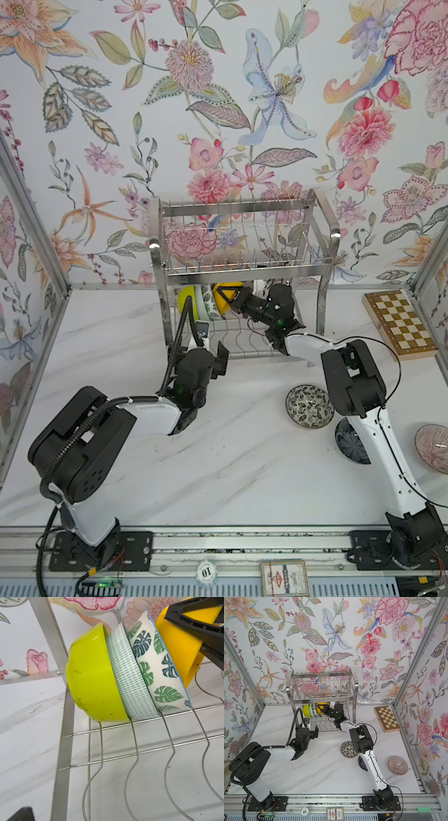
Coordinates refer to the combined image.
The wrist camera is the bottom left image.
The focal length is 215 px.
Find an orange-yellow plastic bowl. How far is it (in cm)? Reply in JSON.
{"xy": [176, 645], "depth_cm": 21.8}
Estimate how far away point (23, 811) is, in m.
0.088
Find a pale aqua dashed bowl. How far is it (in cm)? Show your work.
Position in the image: (130, 671)
Opposite edges: (110, 633), (145, 719)
Size in the image = sqrt((145 - 110)**2 + (719 - 633)**2) = 93 px
Physical size ~ 9.4 cm
Depth = focal length * physical size / size in the image = 215 * 9.4 / 93 = 21.7 cm
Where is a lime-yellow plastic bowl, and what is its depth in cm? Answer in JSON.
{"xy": [93, 679], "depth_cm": 20.8}
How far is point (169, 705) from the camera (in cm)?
23.0
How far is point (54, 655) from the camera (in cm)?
30.1
